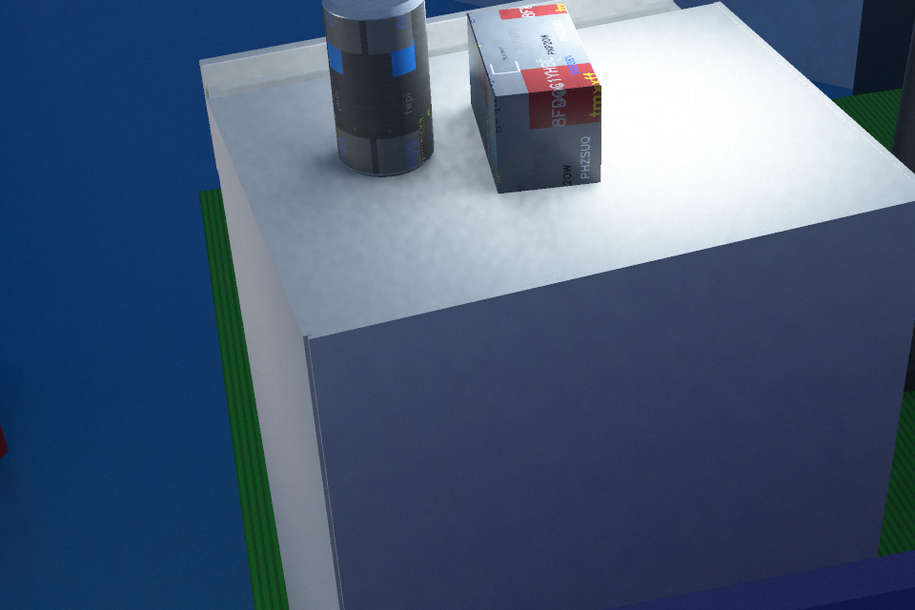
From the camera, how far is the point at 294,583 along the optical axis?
1.327 m

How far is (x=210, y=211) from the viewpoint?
2047mm

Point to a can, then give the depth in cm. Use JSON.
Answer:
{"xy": [379, 84], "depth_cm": 98.5}

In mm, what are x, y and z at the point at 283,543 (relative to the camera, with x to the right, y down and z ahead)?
(-154, 211, 1351)

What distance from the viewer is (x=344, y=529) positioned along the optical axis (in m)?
0.980

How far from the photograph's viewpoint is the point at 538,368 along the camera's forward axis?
95.5 centimetres

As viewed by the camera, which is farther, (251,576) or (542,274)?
(251,576)

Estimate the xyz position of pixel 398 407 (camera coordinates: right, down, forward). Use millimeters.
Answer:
(-36, 63, 937)

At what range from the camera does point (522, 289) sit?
0.918 metres

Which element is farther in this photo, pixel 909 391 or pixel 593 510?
pixel 909 391

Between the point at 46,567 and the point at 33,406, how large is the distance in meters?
0.423

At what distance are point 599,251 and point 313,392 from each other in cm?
19.7

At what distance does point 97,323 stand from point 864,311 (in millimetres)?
2184

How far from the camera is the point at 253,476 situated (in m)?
1.615

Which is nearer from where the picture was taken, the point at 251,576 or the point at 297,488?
the point at 297,488

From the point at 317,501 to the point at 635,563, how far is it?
0.238 meters

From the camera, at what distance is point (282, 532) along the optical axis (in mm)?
1334

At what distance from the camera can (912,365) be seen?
1.656 m
